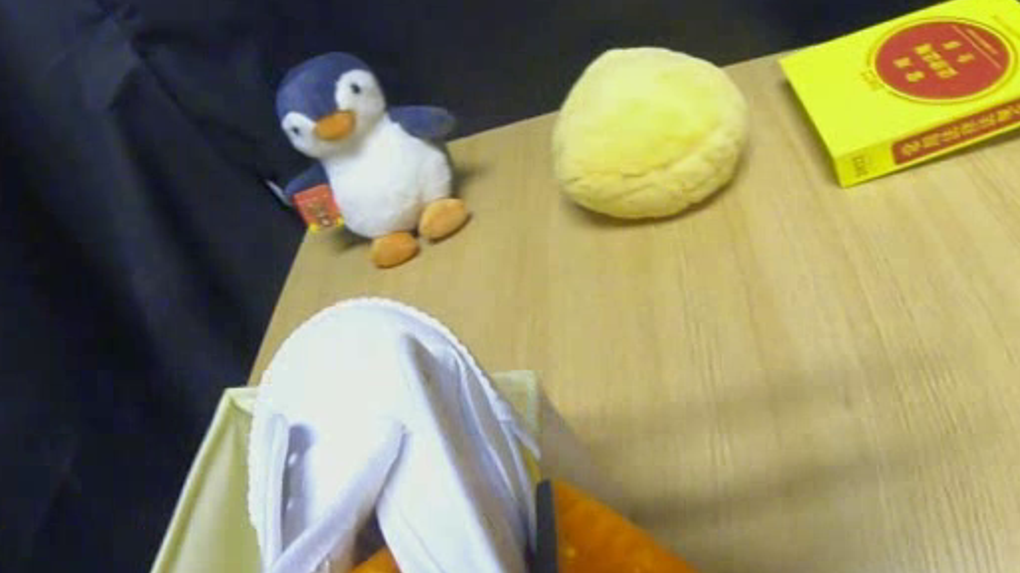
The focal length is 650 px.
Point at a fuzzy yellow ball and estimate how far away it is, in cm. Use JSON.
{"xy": [647, 132], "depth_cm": 47.9}
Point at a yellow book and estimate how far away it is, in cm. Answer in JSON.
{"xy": [937, 80], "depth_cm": 45.2}
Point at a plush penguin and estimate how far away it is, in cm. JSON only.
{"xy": [372, 156], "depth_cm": 57.5}
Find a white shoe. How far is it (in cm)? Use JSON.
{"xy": [388, 456], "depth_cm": 12.0}
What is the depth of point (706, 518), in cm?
33.5
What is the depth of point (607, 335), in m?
0.462
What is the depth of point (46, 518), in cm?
57.8
